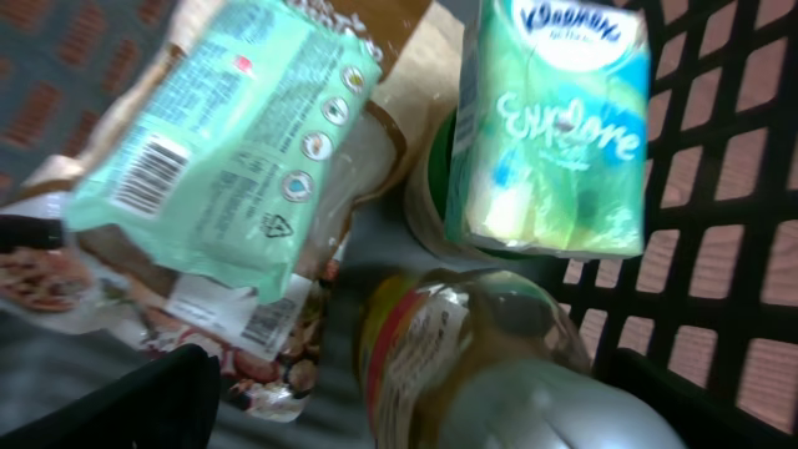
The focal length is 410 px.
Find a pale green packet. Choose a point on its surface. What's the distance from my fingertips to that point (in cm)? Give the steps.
Where the fingertips would meet: at (396, 368), depth ≈ 9.5 cm
Pale green packet: at (206, 186), depth ≈ 14.8 cm
Forward = object depth - fingertip depth = 14.8 - 9.5 = 5.3 cm
Right of the fingertips ≈ -7.0 cm
Down from the fingertips ≈ -4.8 cm
Straight-line distance = sqrt(forward^2 + right^2 + down^2) = sqrt(5.3^2 + (-7.0)^2 + (-4.8)^2) = 10.0 cm
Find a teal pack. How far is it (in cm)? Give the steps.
Location: (550, 149)
Opposite edges: (456, 124), (644, 131)
Size in the image = sqrt((644 - 456)^2 + (131 - 124)^2) = 188 px
Actual size ≈ 5.3 cm
Distance from the camera = focal length * actual size / size in the image = 410 * 5.3 / 188 = 11.6 cm
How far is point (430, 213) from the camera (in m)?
0.17
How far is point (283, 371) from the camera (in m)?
0.18
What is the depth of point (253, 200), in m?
0.15
